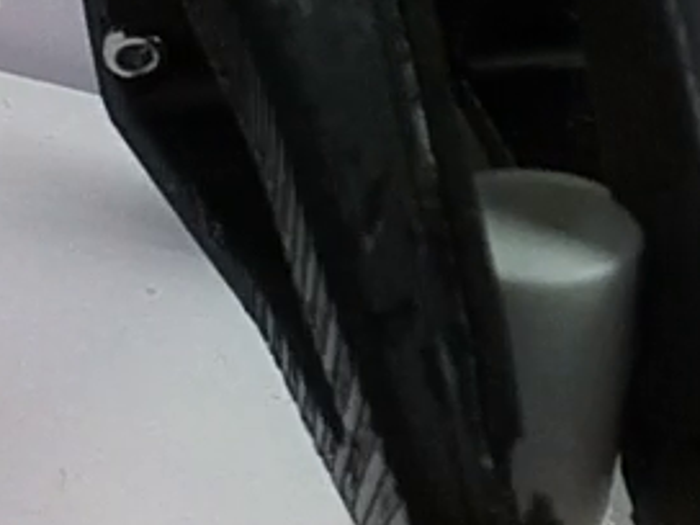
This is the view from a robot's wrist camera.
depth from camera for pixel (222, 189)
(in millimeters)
83mm

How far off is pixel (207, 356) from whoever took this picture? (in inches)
19.5in

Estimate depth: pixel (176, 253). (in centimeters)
55.9cm

